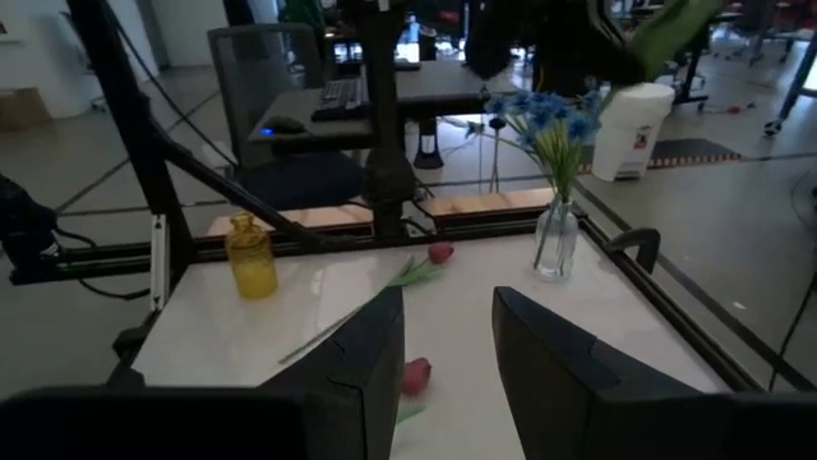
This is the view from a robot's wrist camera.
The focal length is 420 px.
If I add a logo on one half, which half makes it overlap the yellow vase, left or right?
left
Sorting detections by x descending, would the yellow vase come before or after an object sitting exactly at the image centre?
after
